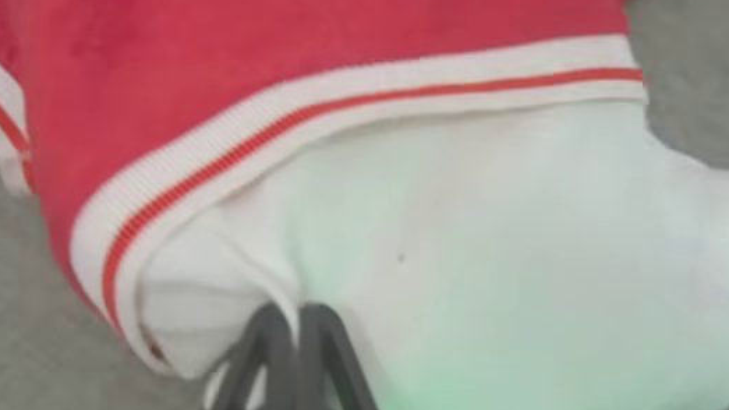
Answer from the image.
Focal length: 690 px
So how much further back is the spot at pixel (718, 119) than the spot at pixel (39, 287), then?
Answer:
Around 57 millimetres
Distance, the spot at pixel (655, 39) to the spot at pixel (726, 140)?
Answer:
Around 38 millimetres
Can you measure the spot at pixel (39, 287) to the spot at pixel (24, 363)?
Answer:
Around 18 millimetres
